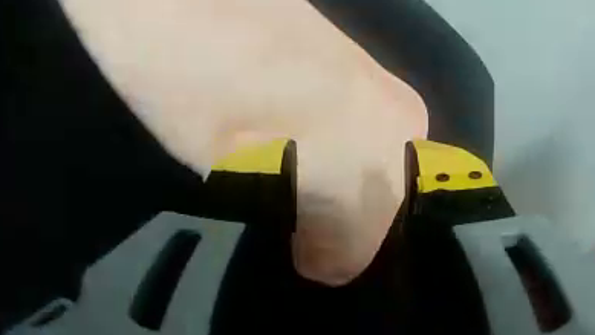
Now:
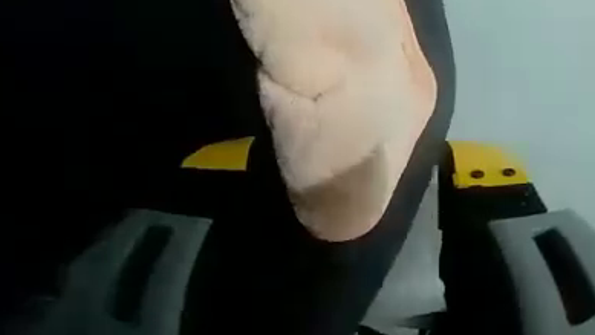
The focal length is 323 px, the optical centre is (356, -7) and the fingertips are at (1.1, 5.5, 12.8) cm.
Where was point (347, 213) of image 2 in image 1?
[338, 260]
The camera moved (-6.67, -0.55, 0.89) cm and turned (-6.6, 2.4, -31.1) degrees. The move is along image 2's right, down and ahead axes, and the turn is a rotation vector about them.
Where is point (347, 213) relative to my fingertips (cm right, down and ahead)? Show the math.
Same point in image 1: (338, 260)
Lens distortion: too large to triangulate
Estimated depth ≈ 10.8 cm
Right of the camera ≈ -0.4 cm
Down from the camera ≈ 8.9 cm
Offset = (right, down, depth) - fingertips = (-0.4, 8.9, 10.8) - (1.1, 5.5, 12.8) = (-1.5, 3.4, -2.0) cm
Is that point where the fingertips would close? no
